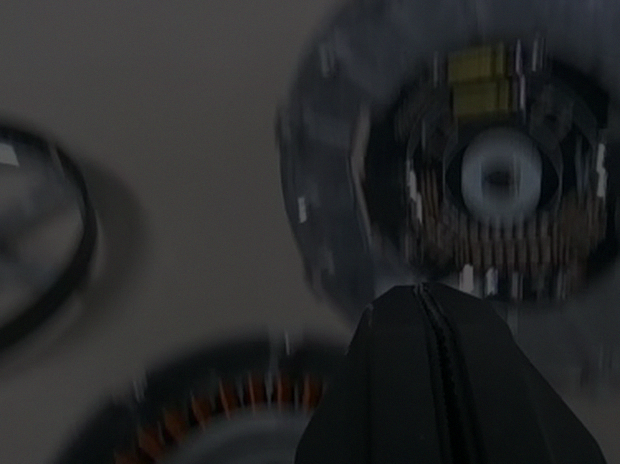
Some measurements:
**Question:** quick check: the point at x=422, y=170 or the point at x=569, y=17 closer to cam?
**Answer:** Checking the point at x=422, y=170 against the point at x=569, y=17, the one with less depth is the point at x=569, y=17.

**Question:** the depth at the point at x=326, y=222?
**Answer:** The camera sees the point at x=326, y=222 at a depth of 5.6 in.

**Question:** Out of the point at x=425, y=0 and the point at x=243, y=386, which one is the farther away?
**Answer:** Between the point at x=425, y=0 and the point at x=243, y=386, the more distant from the lens is the point at x=243, y=386.

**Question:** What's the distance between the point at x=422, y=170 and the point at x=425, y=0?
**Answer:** Measured in 3D, the distance from the point at x=422, y=170 to the point at x=425, y=0 is 1.3 in.

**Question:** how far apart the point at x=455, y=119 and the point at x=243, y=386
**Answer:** The segment joining the point at x=455, y=119 and the point at x=243, y=386 has a length of 2.9 in.

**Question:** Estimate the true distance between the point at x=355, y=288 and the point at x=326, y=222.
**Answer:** The 3D distance between the point at x=355, y=288 and the point at x=326, y=222 comes to 0.6 in.

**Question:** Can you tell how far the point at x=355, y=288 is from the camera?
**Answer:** The camera sees the point at x=355, y=288 at a depth of 5.6 in.

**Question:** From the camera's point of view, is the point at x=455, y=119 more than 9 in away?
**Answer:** Nope

